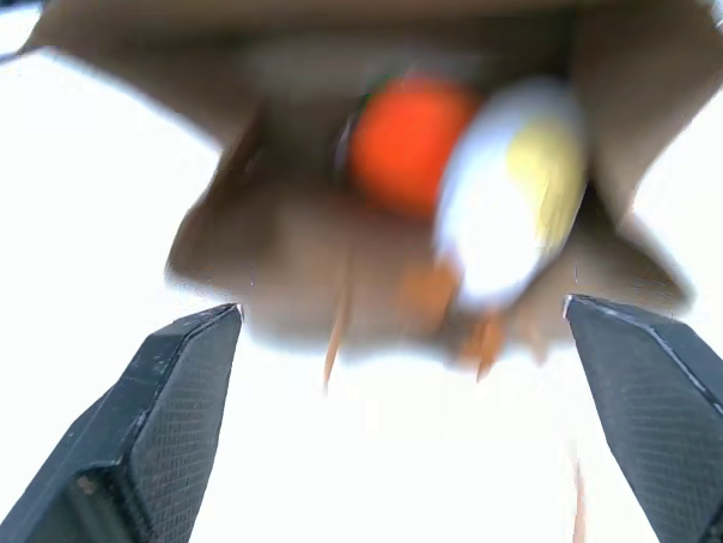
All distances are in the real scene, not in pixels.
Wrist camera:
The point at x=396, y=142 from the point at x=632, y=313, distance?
5.6 in
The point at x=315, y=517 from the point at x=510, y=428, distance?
3.0 in
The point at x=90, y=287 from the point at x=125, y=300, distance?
1.0 in
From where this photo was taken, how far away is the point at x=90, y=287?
9.6 in
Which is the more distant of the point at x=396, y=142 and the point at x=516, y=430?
the point at x=396, y=142
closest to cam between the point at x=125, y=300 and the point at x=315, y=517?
the point at x=315, y=517
